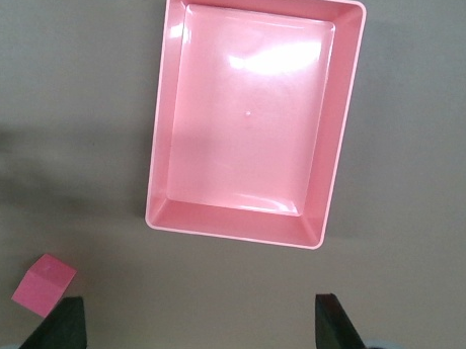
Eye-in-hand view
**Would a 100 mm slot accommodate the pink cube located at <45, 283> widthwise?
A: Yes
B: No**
A

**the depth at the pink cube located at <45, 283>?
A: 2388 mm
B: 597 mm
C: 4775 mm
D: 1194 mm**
B

